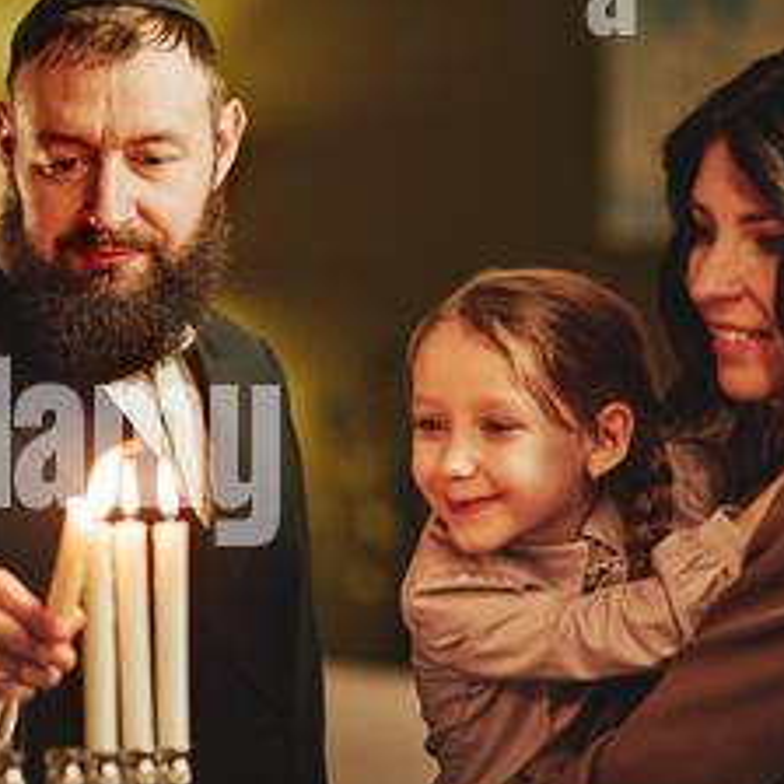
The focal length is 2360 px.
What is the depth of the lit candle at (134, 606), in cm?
196.5
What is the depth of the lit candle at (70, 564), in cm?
195.3
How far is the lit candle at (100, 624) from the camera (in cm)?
197.1
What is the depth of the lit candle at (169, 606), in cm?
198.8
